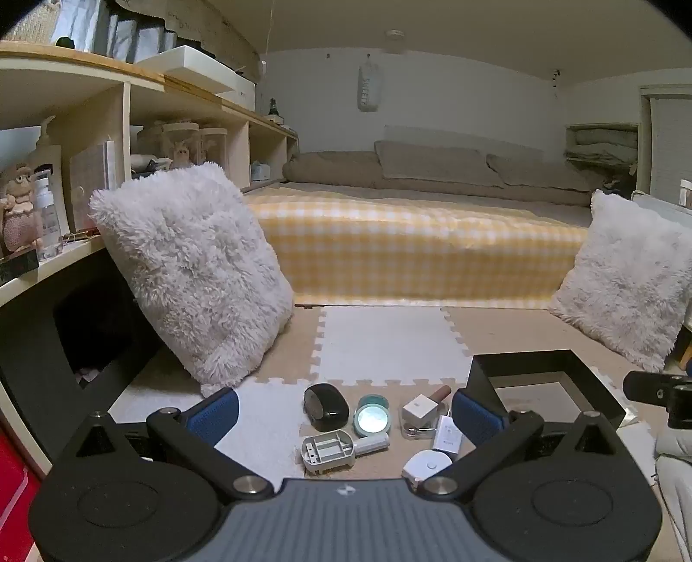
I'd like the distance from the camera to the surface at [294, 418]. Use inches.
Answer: 17.1
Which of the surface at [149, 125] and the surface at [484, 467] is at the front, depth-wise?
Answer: surface at [484, 467]
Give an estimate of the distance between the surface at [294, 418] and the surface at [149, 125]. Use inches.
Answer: 32.1
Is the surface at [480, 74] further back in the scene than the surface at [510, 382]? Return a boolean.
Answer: True
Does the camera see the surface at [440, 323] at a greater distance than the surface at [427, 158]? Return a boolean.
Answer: False
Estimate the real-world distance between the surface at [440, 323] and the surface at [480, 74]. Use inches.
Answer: 79.6
